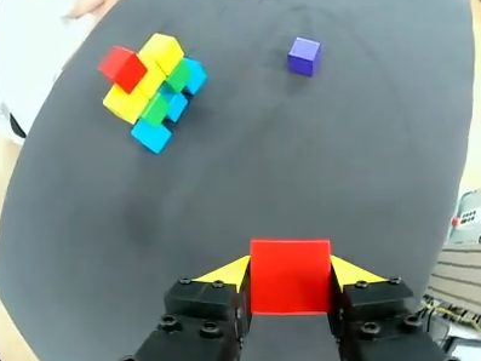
### Compute the depth of the point at (178, 141) in camera coordinates.
(a) 21.9 inches
(b) 79.5 inches
(c) 11.5 inches
(d) 41.7 inches
(c) 11.5 inches

### Which would the camera see as farther away: the purple cube at (304, 53) or the point at (128, 184)?
(a) the point at (128, 184)
(b) the purple cube at (304, 53)
(a) the point at (128, 184)

### Of the two, the point at (403, 238) and the point at (361, 4), which is closest to the camera?
(a) the point at (403, 238)
(b) the point at (361, 4)
(a) the point at (403, 238)

### Please tell me the depth of the point at (222, 61) as seen from the camera.
(a) 12.0 inches
(b) 18.7 inches
(c) 7.7 inches
(d) 29.1 inches
(a) 12.0 inches

### Estimate the distance from the camera to the point at (115, 237).
(a) 7.6 inches
(b) 11.2 inches
(b) 11.2 inches

### Depth of the point at (208, 212) from the viewer?
(a) 10.4 inches
(b) 5.4 inches
(c) 2.8 inches
(a) 10.4 inches

